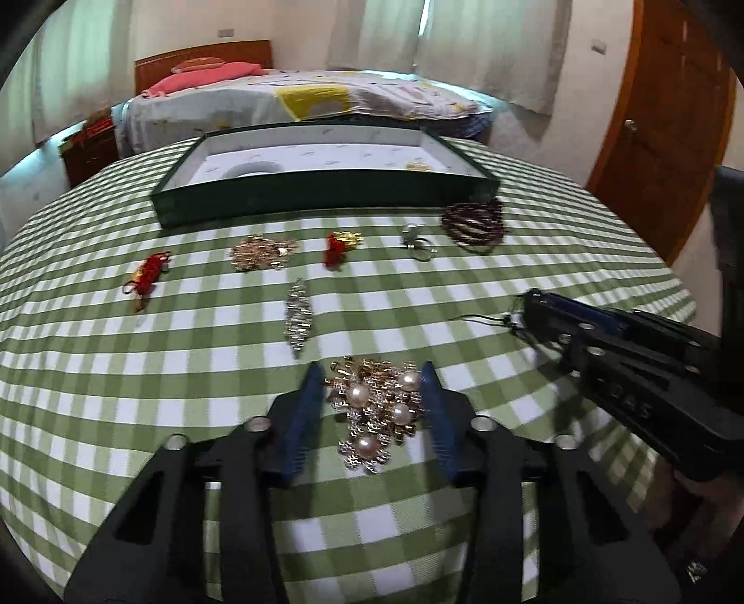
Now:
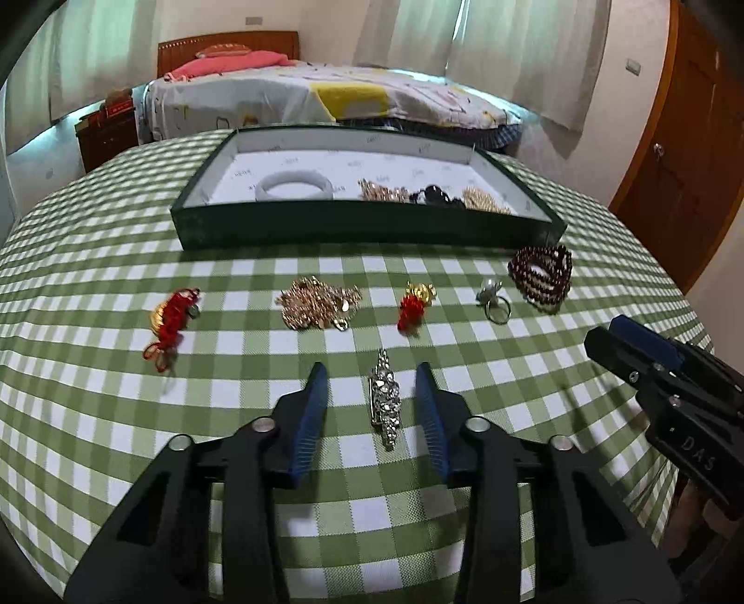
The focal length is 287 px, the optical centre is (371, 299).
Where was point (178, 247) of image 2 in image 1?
[157, 228]
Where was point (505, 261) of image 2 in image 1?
[437, 216]
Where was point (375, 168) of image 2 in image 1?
[326, 155]
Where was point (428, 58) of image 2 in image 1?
[396, 57]
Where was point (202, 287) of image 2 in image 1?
[173, 251]
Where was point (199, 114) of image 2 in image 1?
[177, 127]
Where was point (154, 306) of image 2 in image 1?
[135, 268]
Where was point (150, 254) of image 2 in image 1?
[134, 236]
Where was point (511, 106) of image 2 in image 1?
[481, 96]
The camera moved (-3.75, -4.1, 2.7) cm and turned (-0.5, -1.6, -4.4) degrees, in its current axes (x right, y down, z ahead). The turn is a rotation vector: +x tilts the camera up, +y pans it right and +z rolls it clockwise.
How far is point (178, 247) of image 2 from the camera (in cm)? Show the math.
Same point in image 1: (157, 228)
Lens distortion: too large to triangulate
Depth by eye ≈ 17.2 cm
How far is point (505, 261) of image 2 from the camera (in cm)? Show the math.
Same point in image 1: (437, 216)
Lens distortion: too large to triangulate
Depth by eye ≈ 21.5 cm
